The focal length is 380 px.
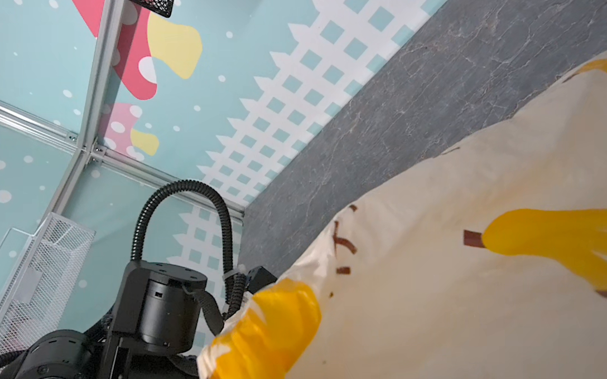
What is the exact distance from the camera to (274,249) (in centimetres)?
73.3

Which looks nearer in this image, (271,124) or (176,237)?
(271,124)

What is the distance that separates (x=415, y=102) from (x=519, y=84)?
14.2cm

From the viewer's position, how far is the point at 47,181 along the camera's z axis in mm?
768

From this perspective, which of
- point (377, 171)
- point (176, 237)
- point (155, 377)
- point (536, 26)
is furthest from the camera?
point (176, 237)

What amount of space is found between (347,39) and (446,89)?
0.736ft

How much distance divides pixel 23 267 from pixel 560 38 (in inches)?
32.56

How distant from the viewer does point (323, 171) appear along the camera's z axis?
0.681 metres

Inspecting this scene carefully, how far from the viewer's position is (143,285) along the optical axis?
0.969 ft

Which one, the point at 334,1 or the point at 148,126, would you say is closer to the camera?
the point at 334,1

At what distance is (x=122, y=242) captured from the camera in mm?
814

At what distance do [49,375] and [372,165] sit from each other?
44.5cm

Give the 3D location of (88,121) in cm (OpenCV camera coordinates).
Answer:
(-46.4, -13.6, 76.7)

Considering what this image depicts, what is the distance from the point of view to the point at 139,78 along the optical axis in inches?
28.35

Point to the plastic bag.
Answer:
(549,345)

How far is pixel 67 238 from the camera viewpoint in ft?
2.233

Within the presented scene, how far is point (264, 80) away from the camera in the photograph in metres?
0.715

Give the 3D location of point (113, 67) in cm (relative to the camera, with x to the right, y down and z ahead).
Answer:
(-37.0, -22.1, 70.0)
